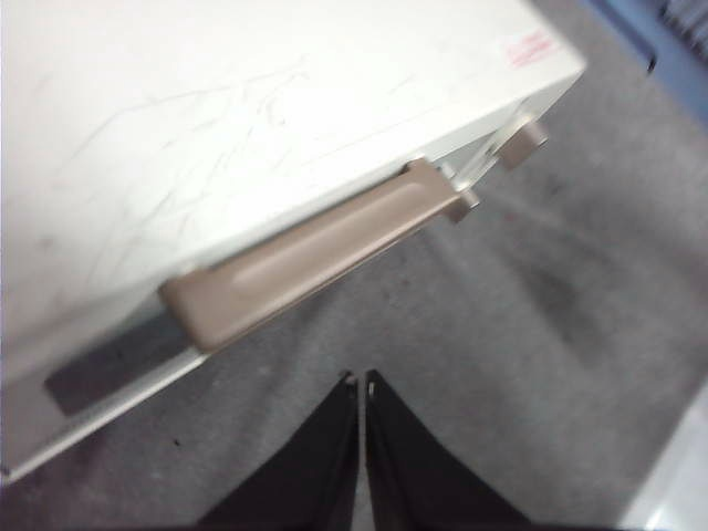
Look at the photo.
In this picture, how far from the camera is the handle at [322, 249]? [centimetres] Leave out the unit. 19.2
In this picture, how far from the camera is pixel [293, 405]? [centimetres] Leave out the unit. 35.3
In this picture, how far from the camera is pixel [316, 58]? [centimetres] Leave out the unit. 22.2
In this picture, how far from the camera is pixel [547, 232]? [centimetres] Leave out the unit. 53.6
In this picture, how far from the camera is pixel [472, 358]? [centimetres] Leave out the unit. 42.8
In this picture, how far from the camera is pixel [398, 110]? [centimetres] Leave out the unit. 22.7
